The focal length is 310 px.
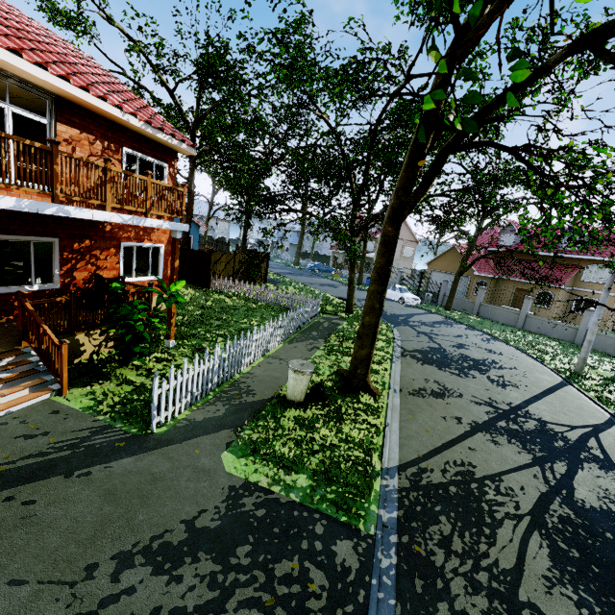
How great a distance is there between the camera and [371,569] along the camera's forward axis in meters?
4.01

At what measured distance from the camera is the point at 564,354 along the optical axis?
1725cm

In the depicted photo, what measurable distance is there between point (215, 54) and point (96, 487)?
1779cm

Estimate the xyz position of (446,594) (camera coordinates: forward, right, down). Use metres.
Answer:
(3.84, 1.73, 3.58)

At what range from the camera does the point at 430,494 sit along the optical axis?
5.46 m

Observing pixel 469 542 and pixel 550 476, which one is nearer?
pixel 469 542

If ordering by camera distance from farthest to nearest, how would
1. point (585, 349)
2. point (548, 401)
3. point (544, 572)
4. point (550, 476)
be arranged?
point (585, 349) > point (548, 401) > point (550, 476) > point (544, 572)

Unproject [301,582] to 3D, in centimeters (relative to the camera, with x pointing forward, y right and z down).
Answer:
(368, -7, 330)

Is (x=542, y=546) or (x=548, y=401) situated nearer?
(x=542, y=546)

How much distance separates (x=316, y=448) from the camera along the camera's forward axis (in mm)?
6121

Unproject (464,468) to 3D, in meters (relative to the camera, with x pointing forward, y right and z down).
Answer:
(6.29, 3.21, 3.29)

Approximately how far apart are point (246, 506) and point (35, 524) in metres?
2.59

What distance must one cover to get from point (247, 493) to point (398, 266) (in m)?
46.2

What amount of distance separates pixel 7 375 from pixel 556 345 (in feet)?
83.4

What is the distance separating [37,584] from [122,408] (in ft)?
10.8

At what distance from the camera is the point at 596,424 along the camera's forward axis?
923 centimetres

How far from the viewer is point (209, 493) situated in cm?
464

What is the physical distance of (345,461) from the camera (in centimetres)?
592

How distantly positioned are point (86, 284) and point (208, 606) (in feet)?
31.0

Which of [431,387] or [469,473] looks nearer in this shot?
[469,473]

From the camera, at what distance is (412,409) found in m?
8.44

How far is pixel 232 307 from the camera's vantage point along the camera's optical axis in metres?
15.4

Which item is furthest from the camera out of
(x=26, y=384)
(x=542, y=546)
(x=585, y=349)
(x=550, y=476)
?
(x=585, y=349)
